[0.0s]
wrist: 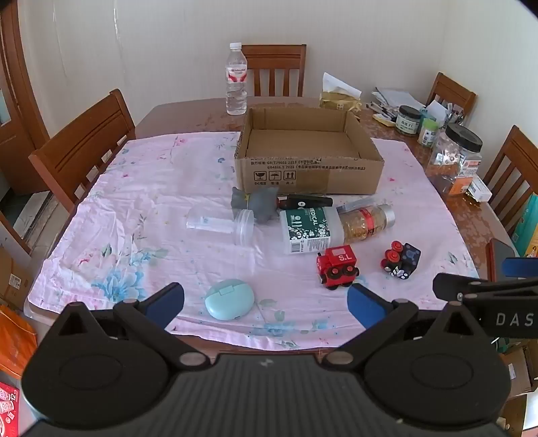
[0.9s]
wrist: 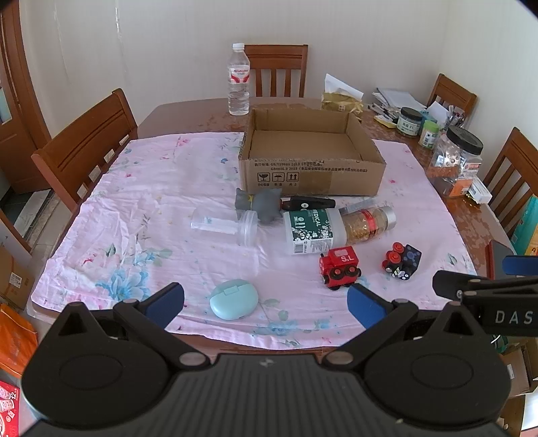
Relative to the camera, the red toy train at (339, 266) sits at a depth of 311 mm.
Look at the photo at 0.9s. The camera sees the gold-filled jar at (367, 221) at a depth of 344 mm.
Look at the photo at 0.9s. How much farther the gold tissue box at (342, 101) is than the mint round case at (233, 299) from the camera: 373 mm.
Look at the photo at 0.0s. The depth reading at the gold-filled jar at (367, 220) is 338 mm.
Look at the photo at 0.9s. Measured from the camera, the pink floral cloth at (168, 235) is 378 mm away.
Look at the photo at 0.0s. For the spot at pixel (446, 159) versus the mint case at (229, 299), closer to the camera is the mint case at (229, 299).
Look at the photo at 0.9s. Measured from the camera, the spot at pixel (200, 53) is 1168 mm away.
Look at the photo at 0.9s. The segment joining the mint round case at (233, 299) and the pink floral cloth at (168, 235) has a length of 164 mm.
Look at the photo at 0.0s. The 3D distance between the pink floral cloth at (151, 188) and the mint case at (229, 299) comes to 291 mm.
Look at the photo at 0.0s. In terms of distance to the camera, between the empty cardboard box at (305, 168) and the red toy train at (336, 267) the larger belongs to the empty cardboard box.
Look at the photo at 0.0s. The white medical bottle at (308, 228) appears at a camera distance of 329 mm.
